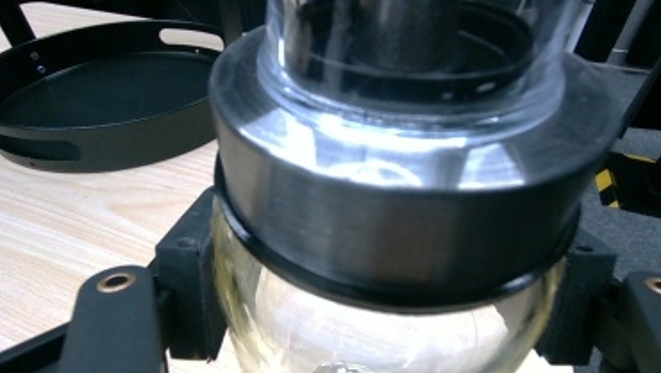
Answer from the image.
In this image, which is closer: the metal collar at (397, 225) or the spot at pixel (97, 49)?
the metal collar at (397, 225)
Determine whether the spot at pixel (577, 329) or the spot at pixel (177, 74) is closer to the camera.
the spot at pixel (577, 329)
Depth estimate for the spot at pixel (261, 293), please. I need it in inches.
2.6 inches
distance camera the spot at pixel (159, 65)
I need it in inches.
18.0 inches
